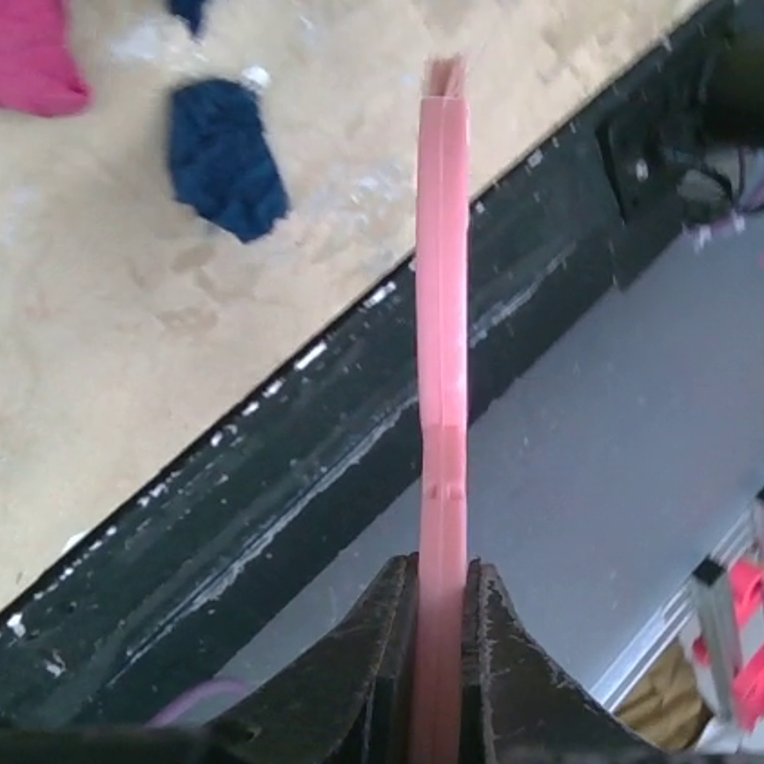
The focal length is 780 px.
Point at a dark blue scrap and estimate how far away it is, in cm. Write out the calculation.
Location: (225, 173)
Opposite edges: (173, 177), (270, 147)
Apparent span = √((270 - 173)² + (177 - 147)²) = 102 px
Actual span ≈ 3.9 cm
Depth = focal length · actual span / apparent span = 780 · 3.9 / 102 = 29.8 cm
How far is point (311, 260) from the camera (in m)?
0.346
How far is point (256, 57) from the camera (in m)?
0.293
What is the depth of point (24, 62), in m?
0.225
